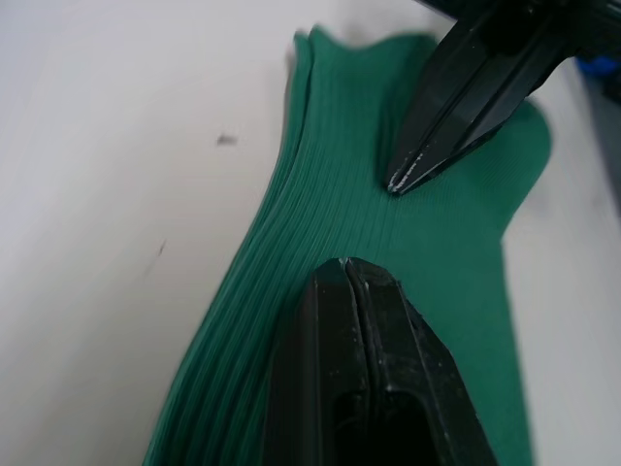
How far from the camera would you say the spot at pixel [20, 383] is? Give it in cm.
The spot at pixel [20, 383] sits about 7.8 cm away.
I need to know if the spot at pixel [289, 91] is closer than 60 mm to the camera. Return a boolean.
false
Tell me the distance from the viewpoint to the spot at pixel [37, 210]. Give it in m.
Its depth is about 0.096 m.
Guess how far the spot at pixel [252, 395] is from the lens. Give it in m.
Around 0.075 m.
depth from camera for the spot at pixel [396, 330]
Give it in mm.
Maybe 65 mm.
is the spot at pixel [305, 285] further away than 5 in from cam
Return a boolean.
false
